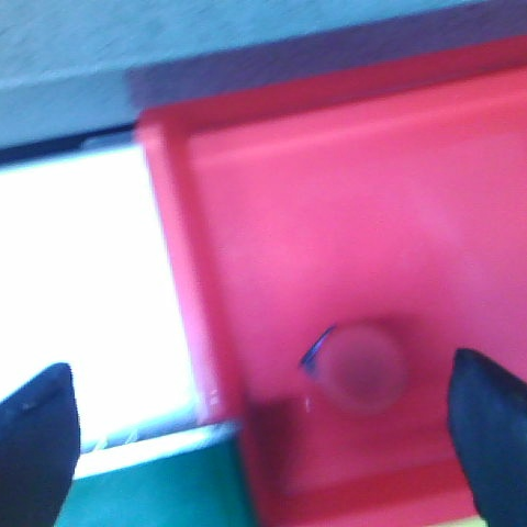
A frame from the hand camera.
The z-distance from the camera to the red tray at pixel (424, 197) is 32 cm.
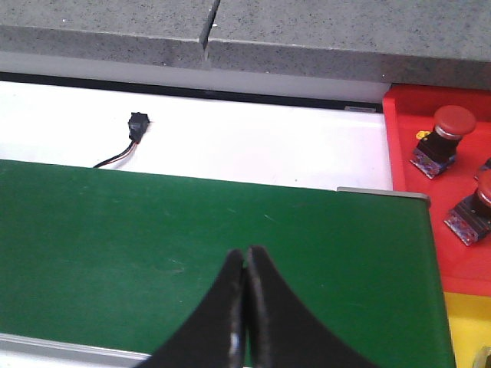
The z-distance from the camera to the red button at pixel (454, 119) is 36 cm.
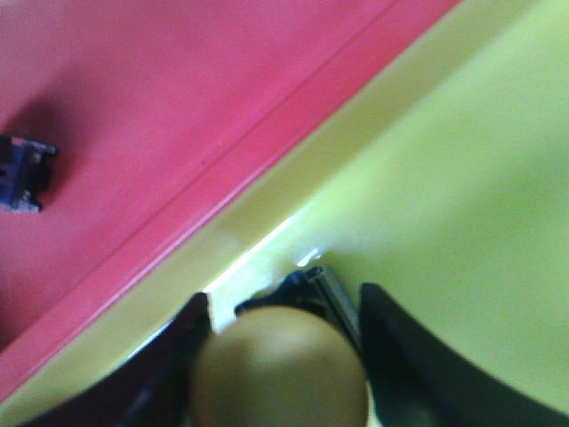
The z-distance from the camera to the yellow tray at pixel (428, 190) is 16 cm.
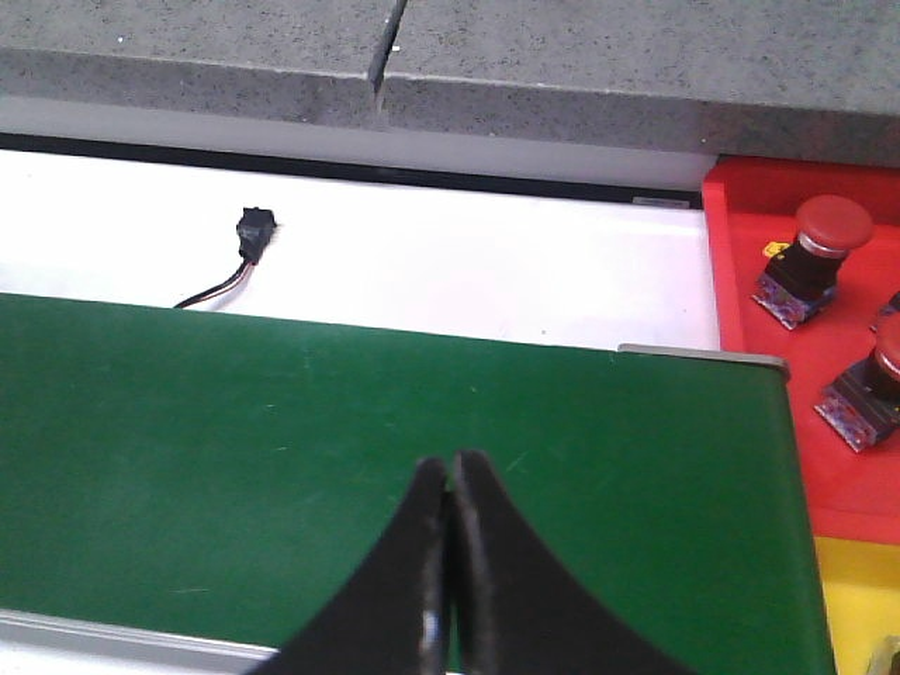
The z-distance from the camera to the red tray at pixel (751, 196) is 46 cm.
